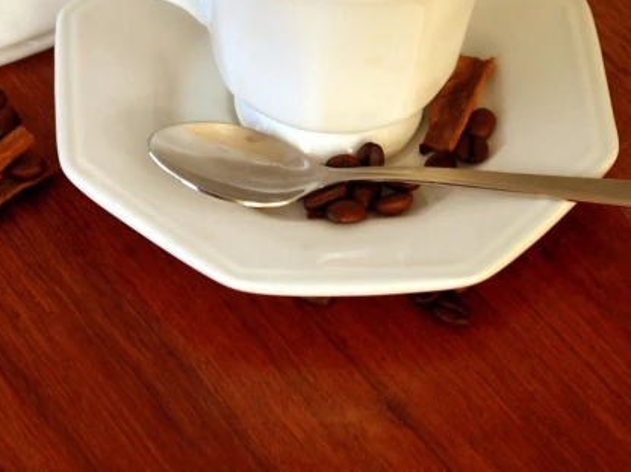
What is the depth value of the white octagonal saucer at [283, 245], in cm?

46.7 cm

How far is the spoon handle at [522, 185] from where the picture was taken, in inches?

18.4 in

